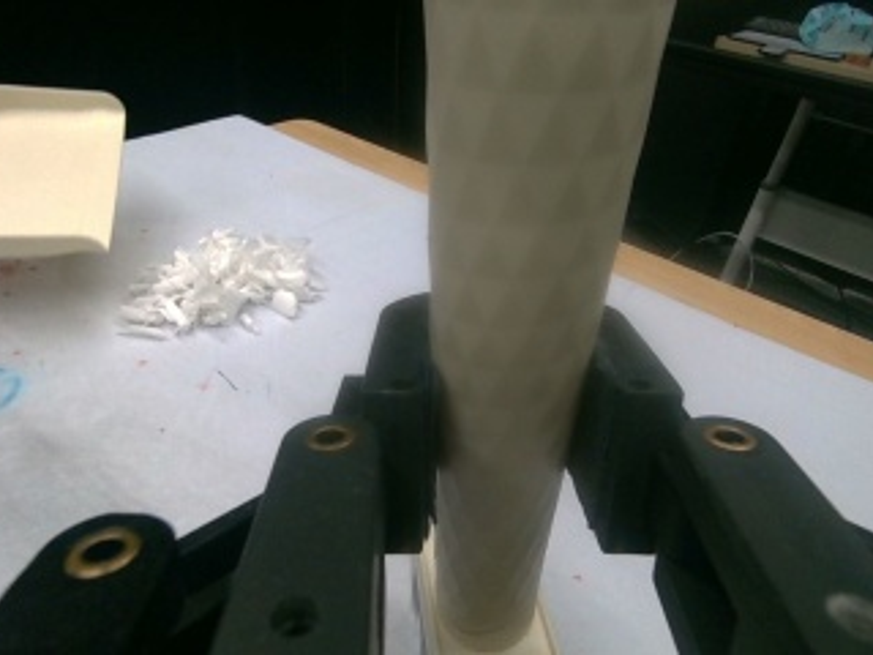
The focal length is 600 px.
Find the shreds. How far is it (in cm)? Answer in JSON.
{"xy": [225, 279], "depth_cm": 41.8}
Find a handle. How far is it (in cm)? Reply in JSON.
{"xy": [541, 206], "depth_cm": 6.5}
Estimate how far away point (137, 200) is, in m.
0.511
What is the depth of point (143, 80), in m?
1.094
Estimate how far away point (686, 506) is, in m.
0.068
